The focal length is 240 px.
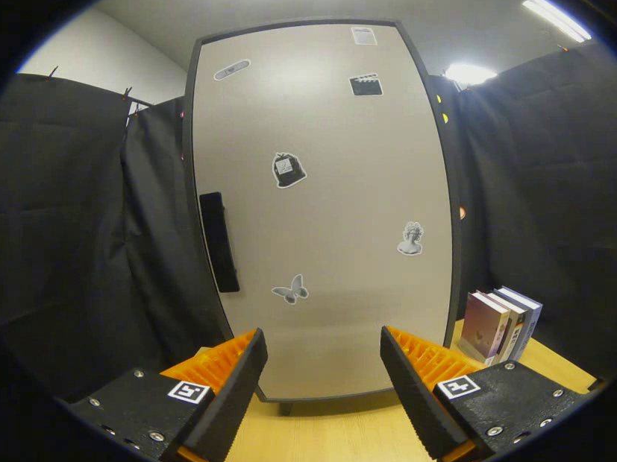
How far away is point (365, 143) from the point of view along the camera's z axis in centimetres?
29.7

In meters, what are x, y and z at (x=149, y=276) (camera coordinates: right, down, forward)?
(-0.796, 0.261, 1.015)

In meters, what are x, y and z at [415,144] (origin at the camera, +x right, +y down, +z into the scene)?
(0.145, -0.137, 0.292)

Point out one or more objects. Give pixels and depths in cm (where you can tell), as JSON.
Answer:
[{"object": "dark vertical handle", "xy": [219, 241], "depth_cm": 32.4}, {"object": "light wooden table", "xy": [326, 435]}]

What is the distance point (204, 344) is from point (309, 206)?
1158 mm

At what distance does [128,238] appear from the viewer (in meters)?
1.000

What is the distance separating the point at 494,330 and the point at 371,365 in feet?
0.918

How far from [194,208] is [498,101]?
1.168m

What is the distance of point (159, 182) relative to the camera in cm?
105.7

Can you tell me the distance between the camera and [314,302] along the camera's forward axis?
0.335 m

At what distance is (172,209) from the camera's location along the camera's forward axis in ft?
3.446

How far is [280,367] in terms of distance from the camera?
1.206 feet

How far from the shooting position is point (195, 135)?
0.306 m

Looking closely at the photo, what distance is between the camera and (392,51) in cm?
26.7

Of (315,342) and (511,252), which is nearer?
(315,342)

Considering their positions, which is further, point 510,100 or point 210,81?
point 510,100

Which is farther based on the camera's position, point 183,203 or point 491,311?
point 183,203

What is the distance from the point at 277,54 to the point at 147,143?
119.8 centimetres
